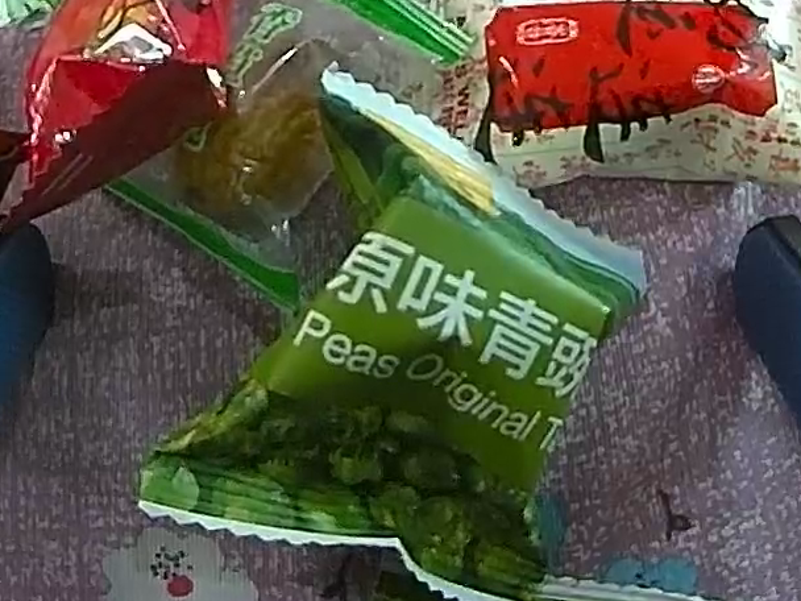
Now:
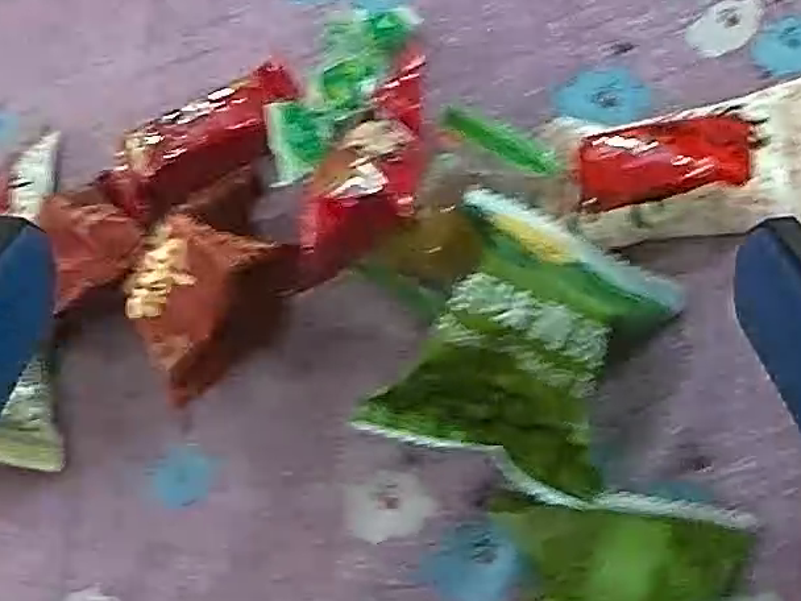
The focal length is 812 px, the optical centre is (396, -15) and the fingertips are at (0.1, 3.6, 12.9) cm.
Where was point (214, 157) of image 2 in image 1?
out of view
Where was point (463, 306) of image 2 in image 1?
[352, 296]
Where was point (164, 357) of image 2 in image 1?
out of view
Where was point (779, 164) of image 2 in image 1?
[800, 89]
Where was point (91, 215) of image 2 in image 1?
out of view
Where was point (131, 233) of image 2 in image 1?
out of view
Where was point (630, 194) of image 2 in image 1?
[587, 107]
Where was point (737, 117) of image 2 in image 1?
[745, 15]
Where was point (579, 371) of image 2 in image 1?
[553, 410]
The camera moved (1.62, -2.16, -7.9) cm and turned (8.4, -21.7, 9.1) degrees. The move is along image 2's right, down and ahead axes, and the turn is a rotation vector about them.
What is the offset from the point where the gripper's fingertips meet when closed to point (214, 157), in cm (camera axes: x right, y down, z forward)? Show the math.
Match in image 1: out of view, so can't triangulate
Estimated depth ≈ 22.8 cm
Right of the camera ≈ -5.3 cm
Down from the camera ≈ 5.0 cm
Offset = (right, down, depth) - fingertips = (-5.3, 5.0, 22.8) - (0.1, 3.6, 12.9) = (-5.4, 1.4, 9.9) cm
Between the fingers? no
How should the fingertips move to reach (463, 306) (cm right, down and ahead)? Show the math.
Match in image 1: (352, 296)
Lens distortion: significant, but it mostly cancels in the depth
With the camera's turn undone = (352, 296) rotated by (-8.4, 21.7, -9.1) degrees = (747, 447)
Parallax in x = 747 - 463 = 284 px
Pixels from centre = 747 - 396 = 351 px
Depth = (focal length · move right - pixels from centre · move ahead) / parallax = (812 · 1.62 - 351 · (-7.9)) / 284 = (1315.44 - (-2772.9)) / 284 = 4088.34 / 284 = 14.4 cm
Right of the camera ≈ 1.3 cm
Down from the camera ≈ 6.0 cm
Offset = (right, down, depth) - fingertips = (1.3, 6.0, 14.4) - (0.1, 3.6, 12.9) = (1.2, 2.4, 1.5) cm
Between the fingers? no
